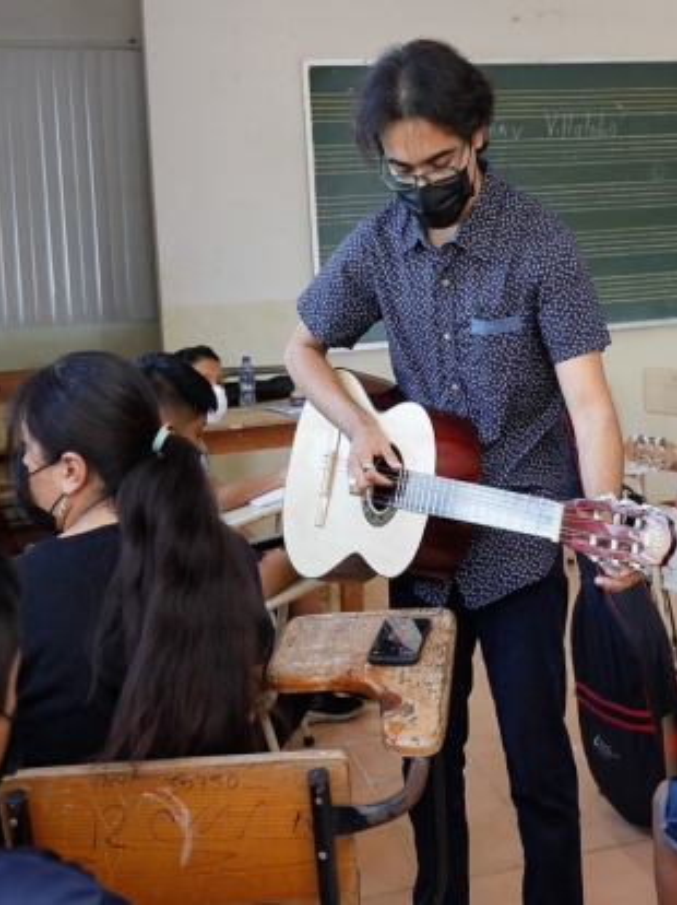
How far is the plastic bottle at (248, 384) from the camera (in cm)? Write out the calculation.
Edge pixels: (246, 354), (248, 407)
True size: about 19.1 cm
Apparent size = sqrt((248 - 246)^2 + (407 - 354)^2) = 53 px
Focal length: about 1350 px
Depth = focal length * true size / apparent size = 1350 * 19.1 / 53 = 486.5 cm
